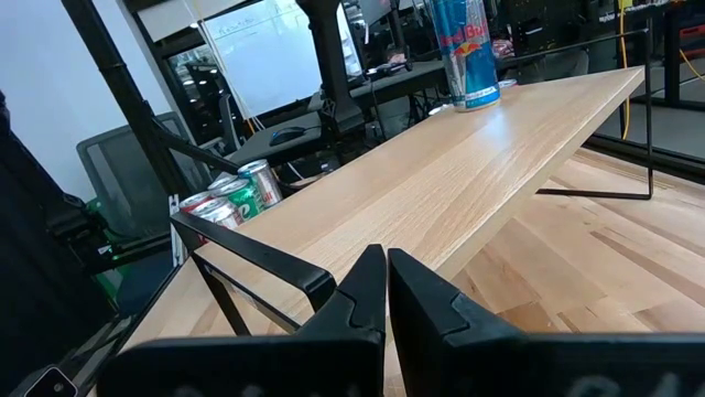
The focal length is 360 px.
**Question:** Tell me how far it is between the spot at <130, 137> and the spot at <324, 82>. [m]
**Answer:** Roughly 1.564m

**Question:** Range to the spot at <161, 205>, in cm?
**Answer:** Roughly 183.1cm

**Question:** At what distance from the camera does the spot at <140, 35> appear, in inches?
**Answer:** Roughly 125.7in

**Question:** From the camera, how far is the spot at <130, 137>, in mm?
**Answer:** Roughly 1805mm

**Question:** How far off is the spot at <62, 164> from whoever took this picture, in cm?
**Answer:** Roughly 228.3cm

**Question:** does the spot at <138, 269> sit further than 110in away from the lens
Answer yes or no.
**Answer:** No

